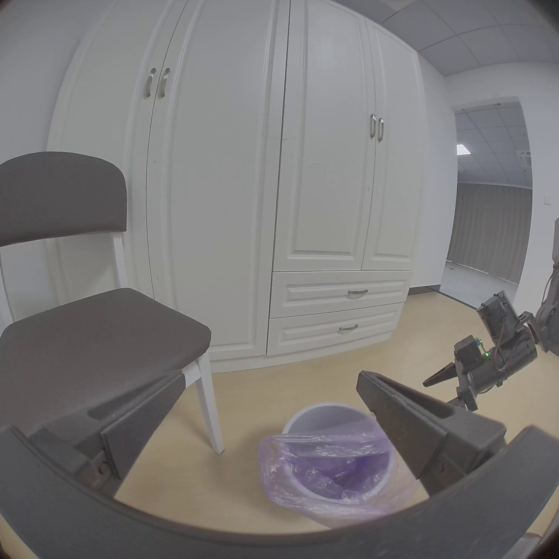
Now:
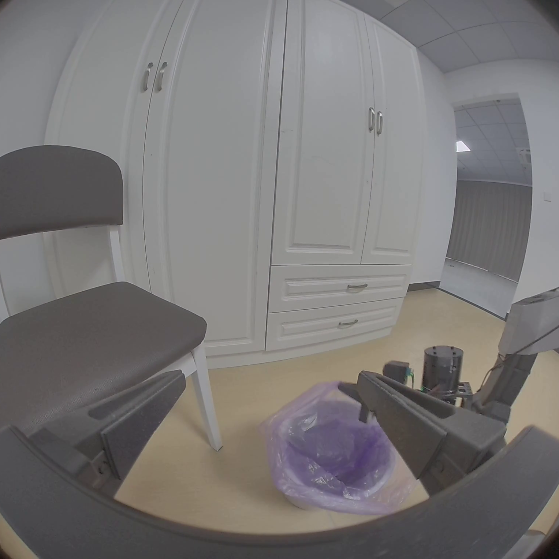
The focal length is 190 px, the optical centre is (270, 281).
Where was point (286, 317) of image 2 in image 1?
[287, 322]
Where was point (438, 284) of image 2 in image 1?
[438, 287]
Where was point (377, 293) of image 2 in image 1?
[377, 298]
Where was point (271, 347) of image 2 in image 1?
[272, 351]
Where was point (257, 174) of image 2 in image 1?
[259, 181]
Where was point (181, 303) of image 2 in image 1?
[184, 308]
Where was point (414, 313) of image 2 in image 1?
[414, 317]
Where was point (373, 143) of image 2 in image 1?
[374, 150]
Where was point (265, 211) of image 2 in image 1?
[267, 218]
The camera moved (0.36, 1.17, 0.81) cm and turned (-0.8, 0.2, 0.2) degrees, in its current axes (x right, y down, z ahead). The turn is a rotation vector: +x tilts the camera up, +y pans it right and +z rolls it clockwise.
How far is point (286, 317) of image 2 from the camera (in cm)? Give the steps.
Same point in image 1: (287, 322)
Lens distortion: small
Corrected for the turn = (287, 322) rotated by (0.8, -0.2, -0.2) degrees = (286, 319)
Parallax in y = 319 - 317 = 2 px, too small to triangulate
Depth ≈ 73.6 cm
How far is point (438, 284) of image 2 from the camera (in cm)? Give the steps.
Same point in image 1: (438, 287)
Lens distortion: too large to triangulate
Depth ≈ 198.0 cm
